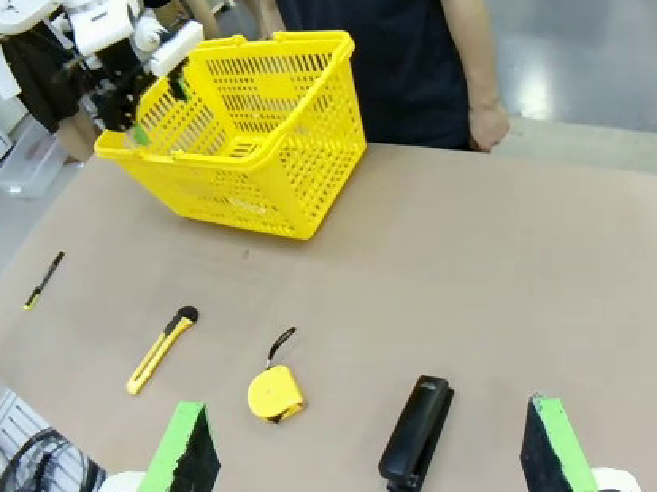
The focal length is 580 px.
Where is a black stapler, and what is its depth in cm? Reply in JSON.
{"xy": [410, 451], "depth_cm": 50.9}
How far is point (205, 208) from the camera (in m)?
0.803
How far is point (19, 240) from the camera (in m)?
2.889
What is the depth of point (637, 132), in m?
1.969
